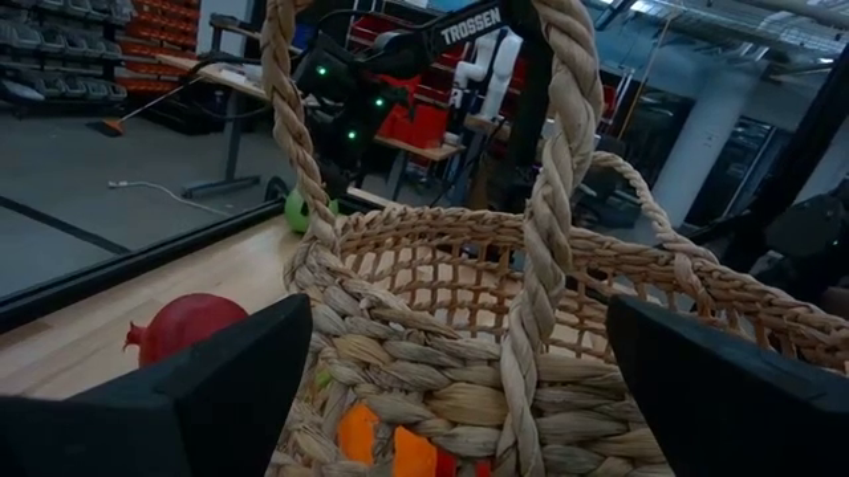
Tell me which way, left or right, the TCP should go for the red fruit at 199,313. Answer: left
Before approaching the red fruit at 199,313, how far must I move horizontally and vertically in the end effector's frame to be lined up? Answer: 18.2 cm left, 10.4 cm down
